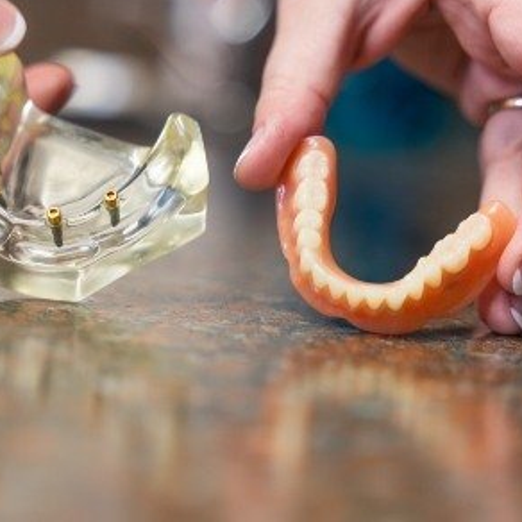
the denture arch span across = 5 cm
